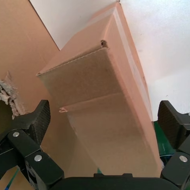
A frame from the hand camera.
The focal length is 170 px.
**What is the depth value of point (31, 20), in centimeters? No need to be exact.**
32 centimeters

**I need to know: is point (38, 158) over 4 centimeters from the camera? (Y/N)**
Y

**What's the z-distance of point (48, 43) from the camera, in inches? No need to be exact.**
14 inches

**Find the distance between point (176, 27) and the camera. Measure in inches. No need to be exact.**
13 inches

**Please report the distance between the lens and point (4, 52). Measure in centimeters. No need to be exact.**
22 centimeters

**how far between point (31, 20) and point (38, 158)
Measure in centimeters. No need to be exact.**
30 centimeters

